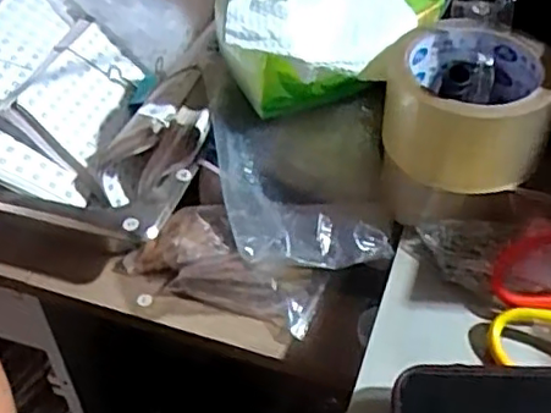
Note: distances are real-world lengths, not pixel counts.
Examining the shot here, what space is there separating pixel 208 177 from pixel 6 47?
0.609 ft

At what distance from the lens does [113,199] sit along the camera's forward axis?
20.02 inches

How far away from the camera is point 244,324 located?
50.1 centimetres

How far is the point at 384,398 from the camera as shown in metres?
0.381

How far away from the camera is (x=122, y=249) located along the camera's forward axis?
0.534m

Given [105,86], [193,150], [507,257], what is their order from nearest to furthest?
[507,257]
[193,150]
[105,86]

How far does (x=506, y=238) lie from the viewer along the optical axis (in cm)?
42.4

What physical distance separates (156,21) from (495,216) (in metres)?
0.298

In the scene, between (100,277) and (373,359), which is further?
(100,277)

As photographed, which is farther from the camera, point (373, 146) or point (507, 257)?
point (373, 146)

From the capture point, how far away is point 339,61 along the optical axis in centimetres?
41.4

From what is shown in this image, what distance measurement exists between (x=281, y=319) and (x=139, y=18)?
0.253 m

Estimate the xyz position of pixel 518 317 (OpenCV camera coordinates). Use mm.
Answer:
(134, 61, 395)

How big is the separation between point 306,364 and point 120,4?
30.4 centimetres

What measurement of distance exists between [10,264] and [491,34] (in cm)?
36.3

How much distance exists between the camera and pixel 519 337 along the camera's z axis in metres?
0.403

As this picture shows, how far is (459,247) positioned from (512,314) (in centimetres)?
5.6

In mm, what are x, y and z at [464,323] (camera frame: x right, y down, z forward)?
(109, 67, 414)

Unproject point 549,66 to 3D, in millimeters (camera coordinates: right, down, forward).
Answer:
(154, -79, 400)

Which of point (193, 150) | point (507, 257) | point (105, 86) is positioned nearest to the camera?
point (507, 257)

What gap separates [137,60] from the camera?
583 millimetres

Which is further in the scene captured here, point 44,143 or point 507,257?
point 44,143

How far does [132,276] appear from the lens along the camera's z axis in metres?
0.527
